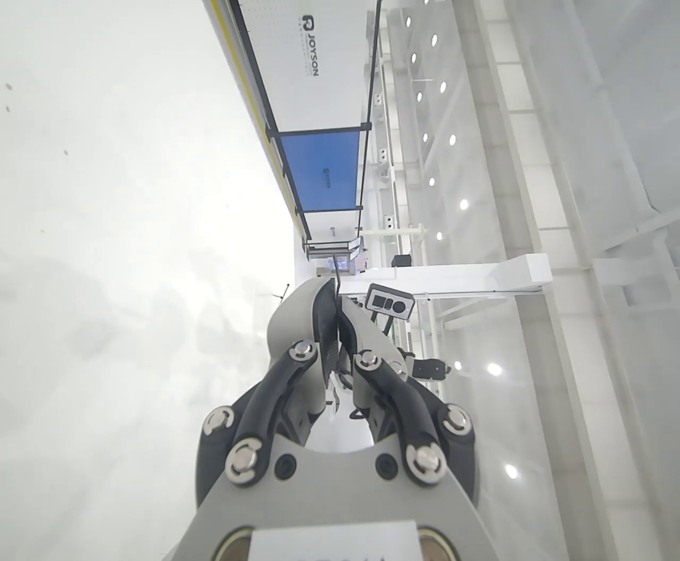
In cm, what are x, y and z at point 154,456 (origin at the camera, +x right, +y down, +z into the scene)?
(-14.3, 12.6, 18.5)

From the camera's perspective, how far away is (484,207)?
4526mm

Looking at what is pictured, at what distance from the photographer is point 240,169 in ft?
1.239

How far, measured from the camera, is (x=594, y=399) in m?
2.943

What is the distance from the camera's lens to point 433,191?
5.697 metres

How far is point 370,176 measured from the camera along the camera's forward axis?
6.043 m

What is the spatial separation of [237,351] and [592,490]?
469.7 cm

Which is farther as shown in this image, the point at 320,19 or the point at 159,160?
the point at 320,19

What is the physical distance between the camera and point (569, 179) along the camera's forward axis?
11.099 feet

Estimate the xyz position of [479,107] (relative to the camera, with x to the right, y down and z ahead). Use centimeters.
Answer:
(264.3, -351.3, 439.2)

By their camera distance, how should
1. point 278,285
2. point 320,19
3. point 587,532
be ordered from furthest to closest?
point 587,532, point 320,19, point 278,285

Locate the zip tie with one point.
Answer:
[336, 279]

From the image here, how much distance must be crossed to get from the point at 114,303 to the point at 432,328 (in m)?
6.070

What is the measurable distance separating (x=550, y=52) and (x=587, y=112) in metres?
1.188

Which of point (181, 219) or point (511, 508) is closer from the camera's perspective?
point (181, 219)

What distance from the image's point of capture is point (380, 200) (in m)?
6.033

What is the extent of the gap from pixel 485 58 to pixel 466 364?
5834 mm

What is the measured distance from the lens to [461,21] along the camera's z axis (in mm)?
4483
